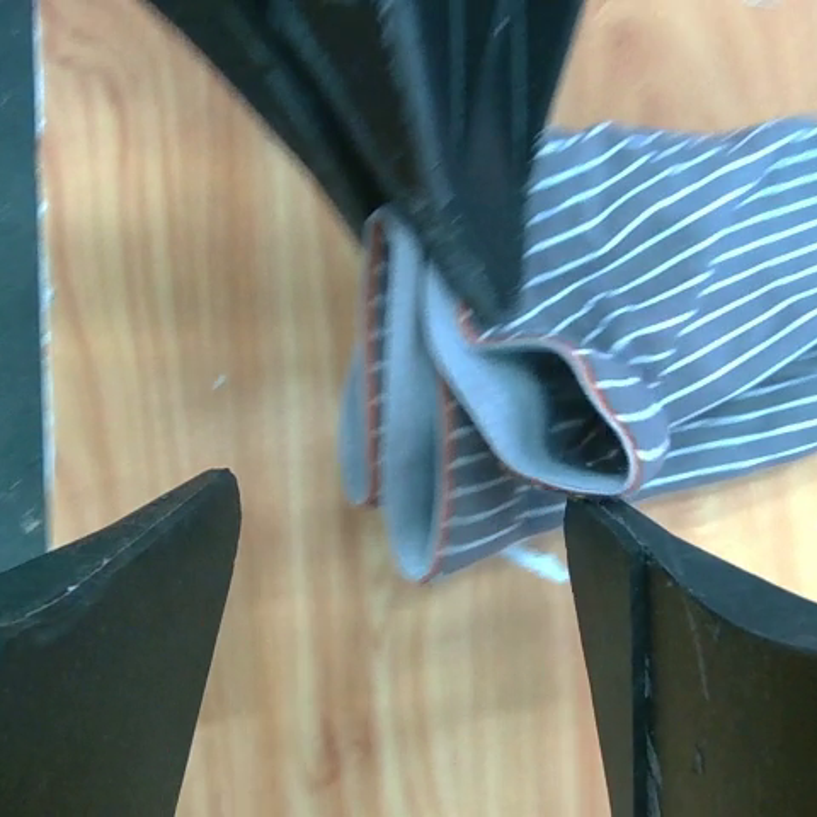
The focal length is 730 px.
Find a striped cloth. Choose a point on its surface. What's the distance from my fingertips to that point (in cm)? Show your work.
Where the fingertips would meet: pixel (399, 492), depth ≈ 14.9 cm
Striped cloth: pixel (809, 276), depth ≈ 19.0 cm
Forward = object depth − fingertip depth = 19.0 − 14.9 = 4.1 cm
Right of the fingertips ≈ 10.5 cm
Down from the fingertips ≈ -5.1 cm
Distance = √(forward² + right² + down²) = √(4.1² + 10.5² + (-5.1)²) = 12.4 cm
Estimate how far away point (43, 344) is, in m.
0.18
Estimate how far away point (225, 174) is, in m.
0.18
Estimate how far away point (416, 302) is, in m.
0.13
